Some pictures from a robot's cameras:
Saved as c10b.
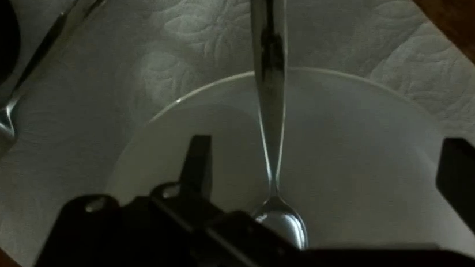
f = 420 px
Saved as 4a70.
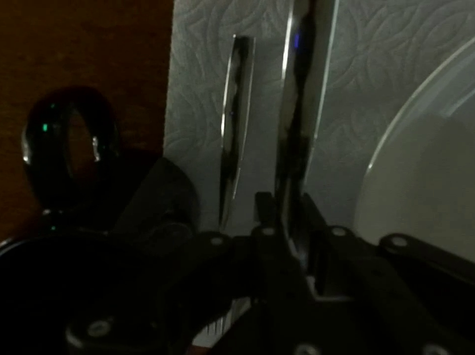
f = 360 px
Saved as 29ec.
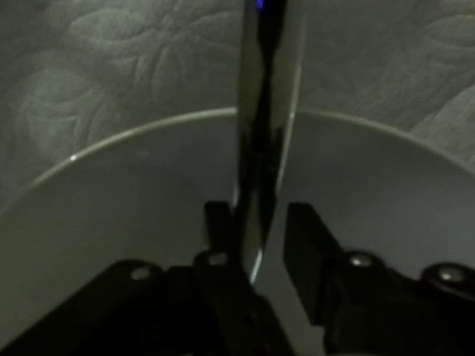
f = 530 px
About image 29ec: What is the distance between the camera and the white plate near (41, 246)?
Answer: 6 inches.
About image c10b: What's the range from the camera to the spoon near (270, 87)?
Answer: 8 inches.
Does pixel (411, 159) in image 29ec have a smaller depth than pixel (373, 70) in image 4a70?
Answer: Yes.
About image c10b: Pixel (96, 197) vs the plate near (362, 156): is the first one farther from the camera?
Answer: No.
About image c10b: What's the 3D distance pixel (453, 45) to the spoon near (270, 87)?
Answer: 4 inches.
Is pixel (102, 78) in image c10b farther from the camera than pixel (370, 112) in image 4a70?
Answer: Yes.
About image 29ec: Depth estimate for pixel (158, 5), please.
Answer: 6 inches.
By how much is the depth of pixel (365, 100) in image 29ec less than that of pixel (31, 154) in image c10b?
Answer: 3 inches.
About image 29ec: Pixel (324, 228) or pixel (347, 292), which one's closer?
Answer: Pixel (347, 292).
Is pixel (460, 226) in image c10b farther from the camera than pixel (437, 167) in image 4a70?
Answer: Yes.
